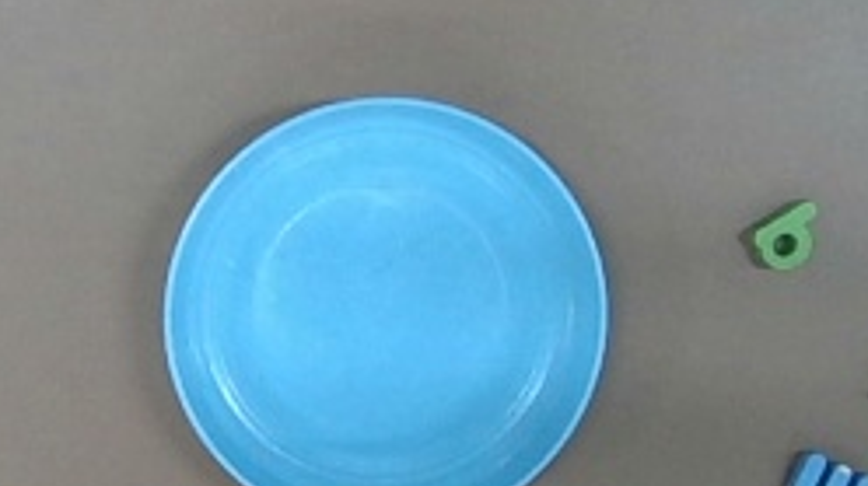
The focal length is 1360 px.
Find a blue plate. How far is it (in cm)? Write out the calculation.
Pixel: (383, 309)
Edges: (166, 316), (607, 316)
Size in the image = 607 − 166 = 441 px
Real size ≈ 20.0 cm
Depth = focal length × real size / size in the image = 1360 × 20.0 / 441 = 61.7 cm
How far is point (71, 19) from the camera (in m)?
0.62
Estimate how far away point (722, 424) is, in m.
0.64
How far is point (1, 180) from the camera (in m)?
0.63
